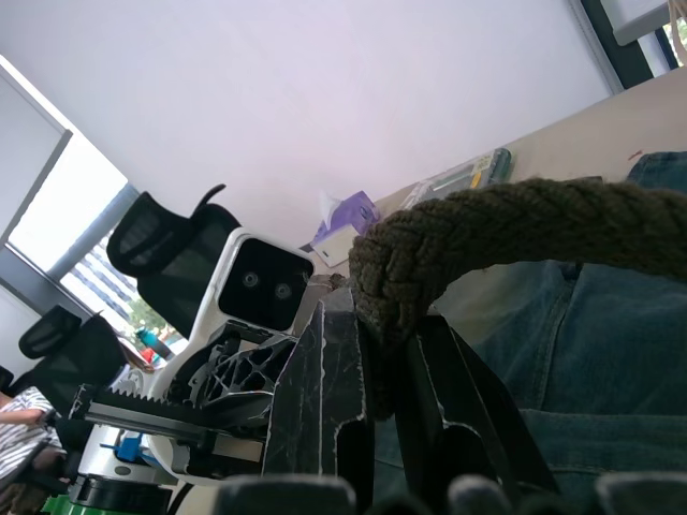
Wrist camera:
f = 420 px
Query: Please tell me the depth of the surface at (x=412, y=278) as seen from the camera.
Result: 7.4 centimeters
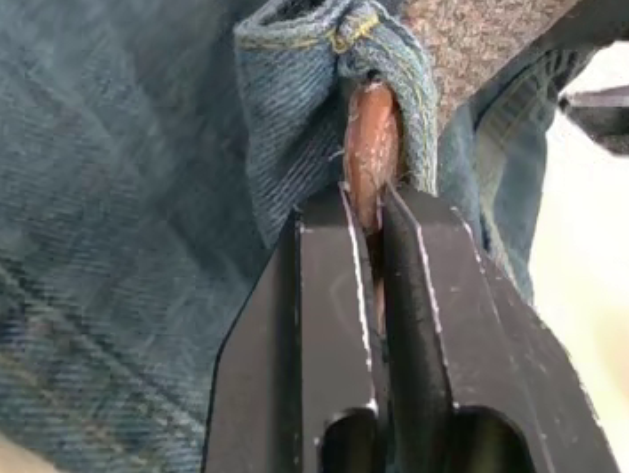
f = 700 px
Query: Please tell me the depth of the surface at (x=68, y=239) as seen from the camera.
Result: 10.7 centimeters
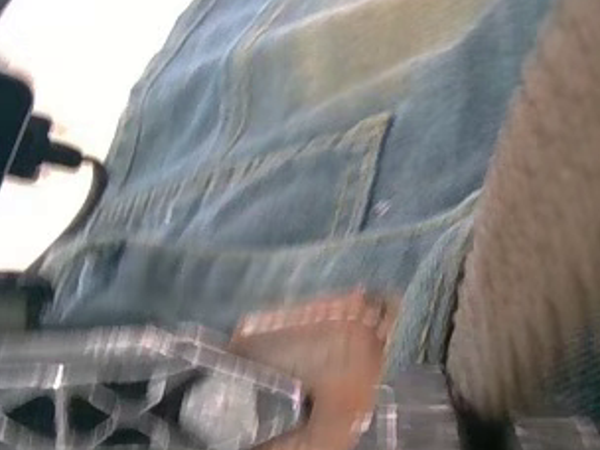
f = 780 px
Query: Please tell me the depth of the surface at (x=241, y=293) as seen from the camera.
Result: 19.2 centimeters
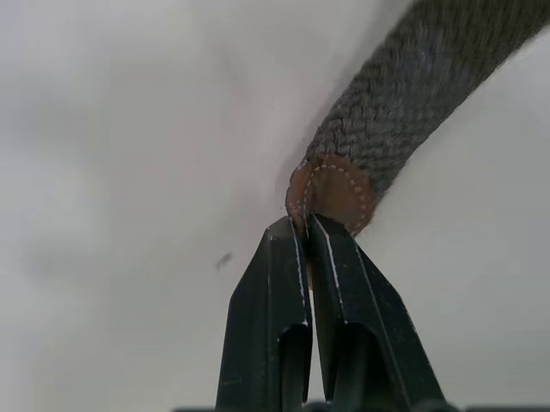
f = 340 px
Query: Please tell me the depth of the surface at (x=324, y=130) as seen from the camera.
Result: 10.4 centimeters
